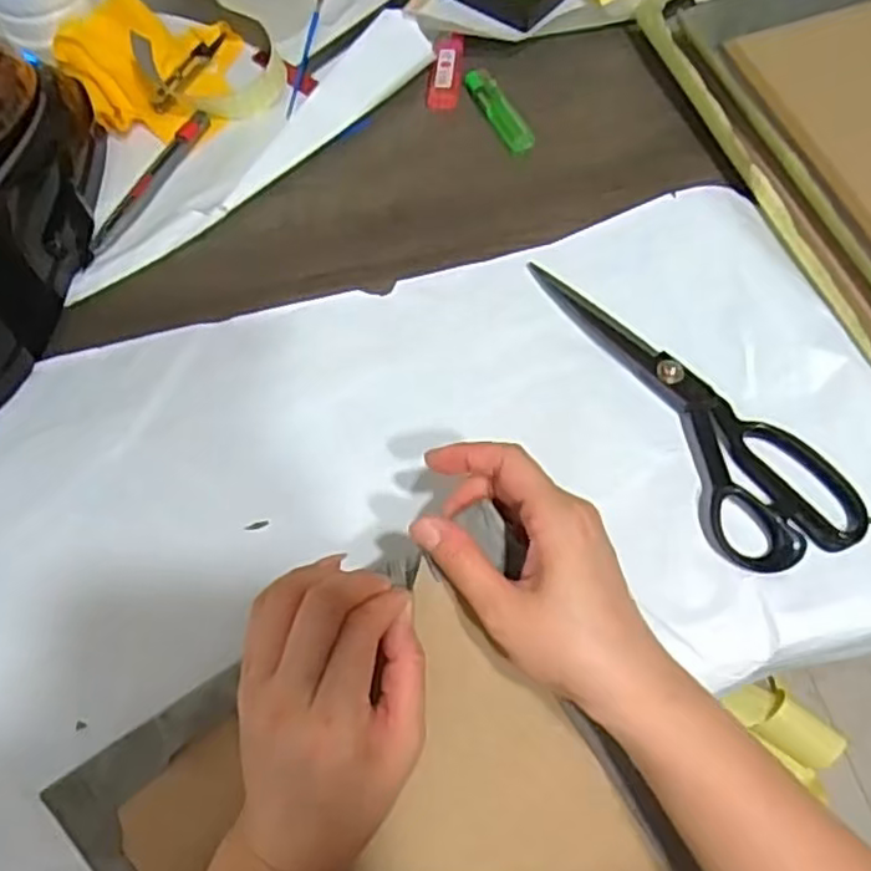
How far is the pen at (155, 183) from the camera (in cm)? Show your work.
Edges: (205, 114), (90, 258)
Real size across the view ≈ 13.3 cm
Apparent size = √((205 - 90)² + (258 - 114)²) = 184 px
Focal length ≈ 790 px
Distance = focal length × real size / apparent size = 790 × 13.3 / 184 = 57.1 cm
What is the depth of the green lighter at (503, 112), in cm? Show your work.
Edges: (470, 69), (528, 151)
Real size across the view ≈ 7.5 cm
Apparent size = √((528 - 470)² + (151 - 69)²) = 100 px
Distance = focal length × real size / apparent size = 790 × 7.5 / 100 = 59.2 cm
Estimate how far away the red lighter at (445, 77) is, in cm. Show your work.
Edges: (453, 34), (439, 110)
Real size across the view ≈ 6.0 cm
Apparent size = √((453 - 439)² + (110 - 34)²) = 77 px
Distance = focal length × real size / apparent size = 790 × 6.0 / 77 = 61.6 cm
